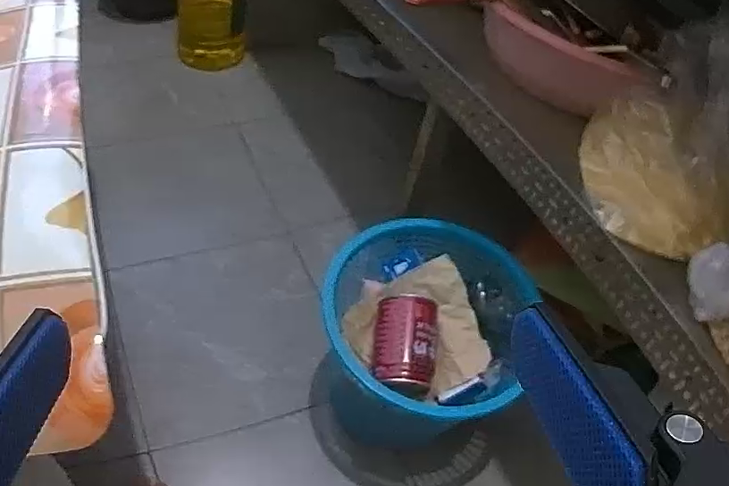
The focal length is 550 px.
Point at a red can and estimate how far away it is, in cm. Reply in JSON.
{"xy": [405, 332], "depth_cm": 51.4}
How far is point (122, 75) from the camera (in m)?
1.192
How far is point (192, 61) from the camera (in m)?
1.241
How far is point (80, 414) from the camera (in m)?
0.193
